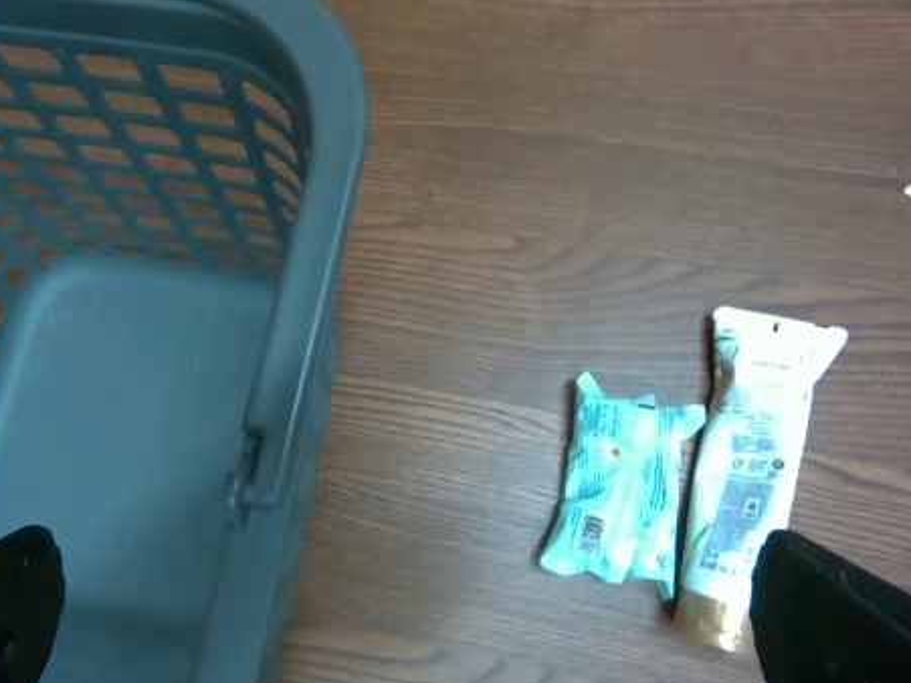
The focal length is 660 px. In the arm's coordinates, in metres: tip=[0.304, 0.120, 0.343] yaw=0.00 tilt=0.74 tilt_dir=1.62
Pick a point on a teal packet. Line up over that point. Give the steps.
Teal packet: at (613, 536)
Going straight down, the gripper lands at: (418, 531)
Offset right in the picture ~ 0.119 m
Offset up in the picture ~ -0.002 m
Picture right, in the arm's axes = (cos(yaw), sin(yaw)) = (cos(0.00), sin(0.00)) = (1.000, 0.000)
Picture up, in the arm's axes = (-sin(yaw), cos(yaw)) = (0.000, 1.000)
Move = offset right * picture right + offset up * picture up = 0.119 * (1.000, 0.000) + (-0.002) * (0.000, 1.000) = (0.119, -0.002) m
Goal = tip + move = (0.304, 0.120) + (0.119, -0.002) = (0.423, 0.118) m
Distance to move = sqrt(0.119**2 + (-0.002)**2) = 0.119 m
Already lined up (within 0.02 m)? 0.119 >= 0.02, so no
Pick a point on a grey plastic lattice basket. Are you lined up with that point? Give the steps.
Grey plastic lattice basket: at (57, 148)
Going straight down, the gripper lands at: (418, 531)
Offset right in the picture ~ -0.180 m
Offset up in the picture ~ 0.186 m
Picture right, in the arm's axes = (cos(yaw), sin(yaw)) = (cos(0.00), sin(0.00)) = (1.000, 0.000)
Picture up, in the arm's axes = (-sin(yaw), cos(yaw)) = (0.000, 1.000)
Move = offset right * picture right + offset up * picture up = -0.180 * (1.000, 0.000) + 0.186 * (0.000, 1.000) = (-0.180, 0.186) m
Goal = tip + move = (0.304, 0.120) + (-0.180, 0.186) = (0.124, 0.306) m
Distance to move = sqrt((-0.180)**2 + 0.186**2) = 0.259 m
Lined up (within 0.02 m)? 0.259 >= 0.02, so no
